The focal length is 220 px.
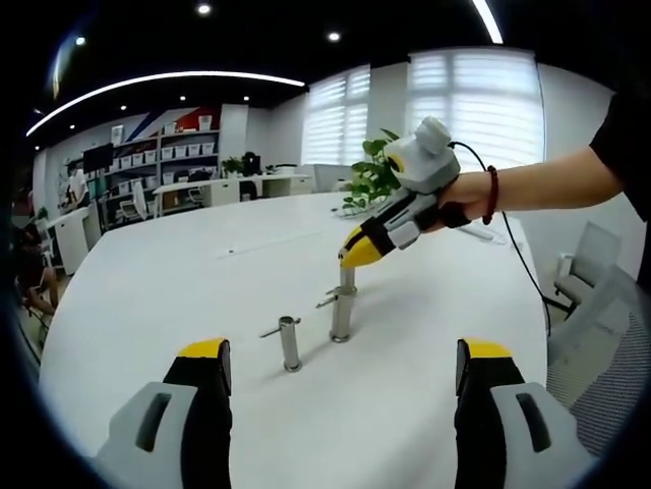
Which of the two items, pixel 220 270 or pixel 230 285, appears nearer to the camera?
pixel 230 285

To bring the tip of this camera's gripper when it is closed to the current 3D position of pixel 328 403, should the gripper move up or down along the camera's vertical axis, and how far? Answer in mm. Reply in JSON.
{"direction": "down", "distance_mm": 80}

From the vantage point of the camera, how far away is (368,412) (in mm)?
146

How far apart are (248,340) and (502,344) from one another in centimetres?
32.7

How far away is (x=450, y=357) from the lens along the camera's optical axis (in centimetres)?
20.2

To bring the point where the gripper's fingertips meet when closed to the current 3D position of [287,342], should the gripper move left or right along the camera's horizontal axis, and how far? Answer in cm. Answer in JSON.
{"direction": "left", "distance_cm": 4.8}

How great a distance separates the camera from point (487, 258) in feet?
1.631

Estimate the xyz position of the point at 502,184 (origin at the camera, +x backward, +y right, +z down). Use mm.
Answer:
(-190, 193, -73)

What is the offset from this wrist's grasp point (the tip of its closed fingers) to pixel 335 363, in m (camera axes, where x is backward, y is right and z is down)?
(-0.085, -0.007, 0.062)

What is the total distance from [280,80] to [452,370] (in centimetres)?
498.2

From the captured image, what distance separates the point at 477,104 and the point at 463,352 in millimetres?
2804

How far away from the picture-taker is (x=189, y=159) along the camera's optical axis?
12.811ft

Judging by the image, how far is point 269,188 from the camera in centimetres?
382.4

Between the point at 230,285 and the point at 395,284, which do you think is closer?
the point at 230,285

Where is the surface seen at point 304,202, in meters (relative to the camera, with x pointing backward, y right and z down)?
(-1.044, -0.167, -0.223)

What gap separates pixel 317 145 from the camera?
4027mm

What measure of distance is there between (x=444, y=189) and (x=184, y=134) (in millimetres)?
5704

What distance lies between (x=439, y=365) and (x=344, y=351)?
0.109 m

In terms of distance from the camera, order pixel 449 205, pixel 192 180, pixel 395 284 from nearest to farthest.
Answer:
pixel 449 205 → pixel 395 284 → pixel 192 180

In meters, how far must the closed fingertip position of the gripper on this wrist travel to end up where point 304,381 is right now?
0.099

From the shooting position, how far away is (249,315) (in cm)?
25.7

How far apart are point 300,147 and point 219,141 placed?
2.155 meters

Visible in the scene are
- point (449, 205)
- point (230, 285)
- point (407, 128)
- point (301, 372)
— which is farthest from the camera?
point (407, 128)

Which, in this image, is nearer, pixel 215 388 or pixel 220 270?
pixel 215 388

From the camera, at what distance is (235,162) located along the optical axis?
3.127 metres

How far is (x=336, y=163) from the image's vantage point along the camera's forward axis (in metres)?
3.714

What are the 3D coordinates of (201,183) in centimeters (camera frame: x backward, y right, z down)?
(-258.6, -199.2, -92.2)
